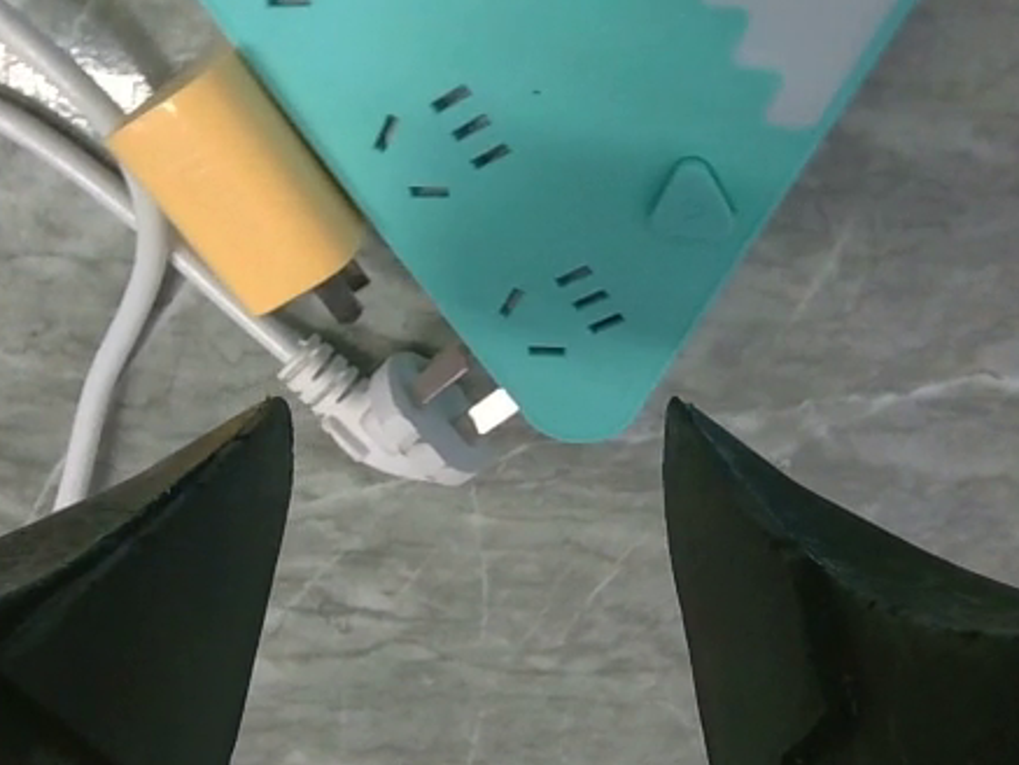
Does the yellow adapter have a width larger than 40 mm?
=> No
what's the real distance the yellow adapter near x=211, y=148 to the teal power strip near x=567, y=3
Reply in plain English.
=> Estimated: 65 mm.
How long is the yellow adapter please? Reply in plain English.
=> Estimated 43 mm.
